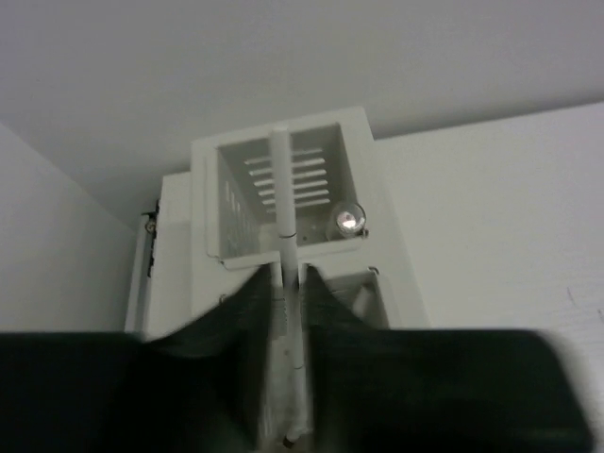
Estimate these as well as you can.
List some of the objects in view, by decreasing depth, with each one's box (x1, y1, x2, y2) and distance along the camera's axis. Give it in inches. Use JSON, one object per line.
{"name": "white plastic basket", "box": [205, 124, 358, 269], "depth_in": 9.9}
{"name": "clear glass bulb", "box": [327, 202, 366, 240], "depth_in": 7.0}

